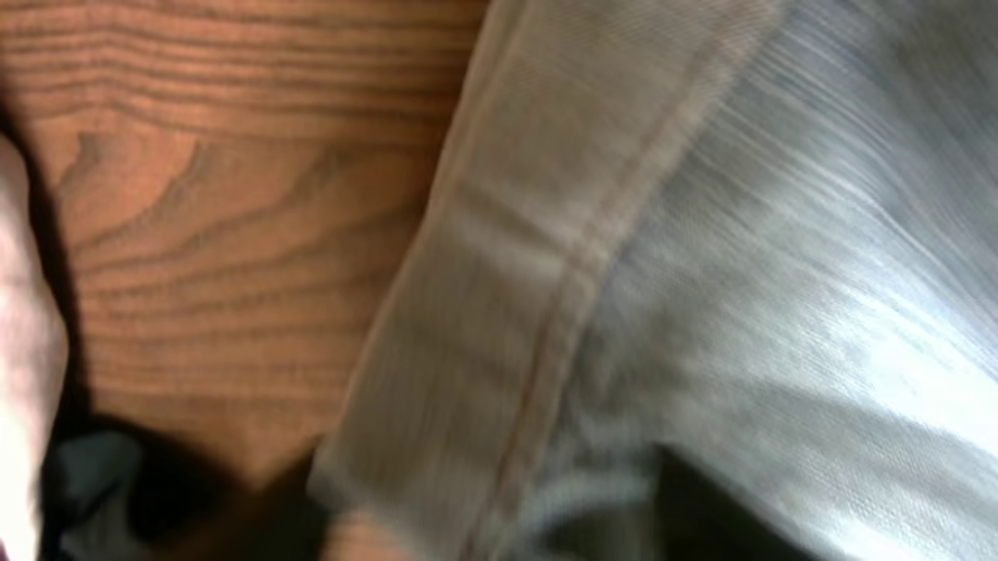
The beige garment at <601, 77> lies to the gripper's right.
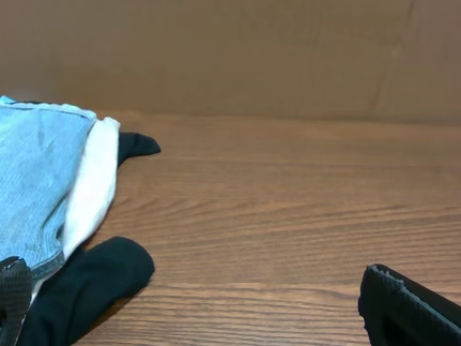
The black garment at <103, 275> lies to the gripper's left.
